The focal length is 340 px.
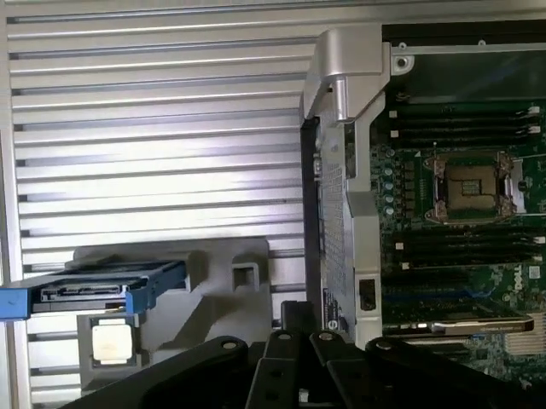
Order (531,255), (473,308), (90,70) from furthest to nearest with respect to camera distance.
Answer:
(90,70), (531,255), (473,308)

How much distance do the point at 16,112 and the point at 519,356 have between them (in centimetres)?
62.1

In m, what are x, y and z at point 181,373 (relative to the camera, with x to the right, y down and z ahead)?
(-0.024, 0.043, 0.086)

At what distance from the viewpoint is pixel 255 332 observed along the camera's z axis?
14.73 inches

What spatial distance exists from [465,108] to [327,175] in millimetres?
188

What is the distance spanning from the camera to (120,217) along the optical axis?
37.5cm

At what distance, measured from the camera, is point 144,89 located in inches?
14.69

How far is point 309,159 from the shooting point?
0.35 metres

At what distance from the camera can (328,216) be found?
29.3 centimetres

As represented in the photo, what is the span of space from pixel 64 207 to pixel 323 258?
0.965ft

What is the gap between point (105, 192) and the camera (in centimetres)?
37.5

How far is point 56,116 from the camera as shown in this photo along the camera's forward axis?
375mm

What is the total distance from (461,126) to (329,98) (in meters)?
0.20

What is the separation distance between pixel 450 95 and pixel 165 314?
0.38 meters

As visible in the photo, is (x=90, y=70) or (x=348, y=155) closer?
(x=348, y=155)

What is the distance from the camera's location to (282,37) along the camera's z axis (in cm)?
37.0

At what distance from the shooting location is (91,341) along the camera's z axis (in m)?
0.37

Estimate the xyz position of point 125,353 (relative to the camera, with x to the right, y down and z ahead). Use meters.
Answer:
(-0.158, 0.156, 0.358)

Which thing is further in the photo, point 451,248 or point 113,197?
point 113,197

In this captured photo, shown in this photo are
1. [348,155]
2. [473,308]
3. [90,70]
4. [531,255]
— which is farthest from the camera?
[90,70]

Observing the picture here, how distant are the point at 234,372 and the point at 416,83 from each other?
0.28m

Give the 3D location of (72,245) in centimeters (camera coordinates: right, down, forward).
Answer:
(-22.7, 4.2, 37.6)

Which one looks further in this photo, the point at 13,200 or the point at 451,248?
the point at 13,200
